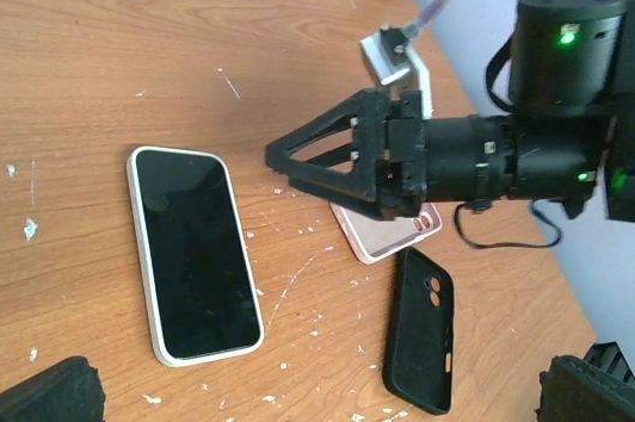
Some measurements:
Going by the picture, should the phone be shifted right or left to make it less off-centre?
right
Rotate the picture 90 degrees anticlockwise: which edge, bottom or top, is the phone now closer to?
bottom
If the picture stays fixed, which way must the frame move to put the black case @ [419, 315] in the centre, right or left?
right
